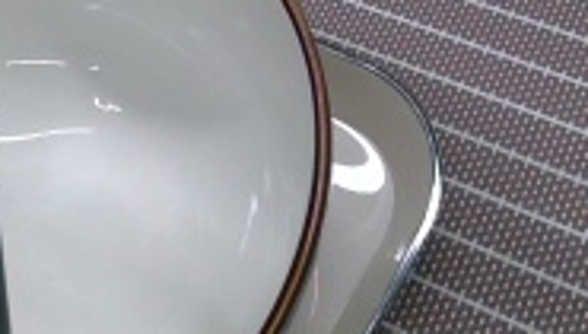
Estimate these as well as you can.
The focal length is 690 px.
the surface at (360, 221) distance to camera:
16cm
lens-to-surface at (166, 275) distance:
16cm
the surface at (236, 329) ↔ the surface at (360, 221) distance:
4cm
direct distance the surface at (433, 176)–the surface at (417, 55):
5cm
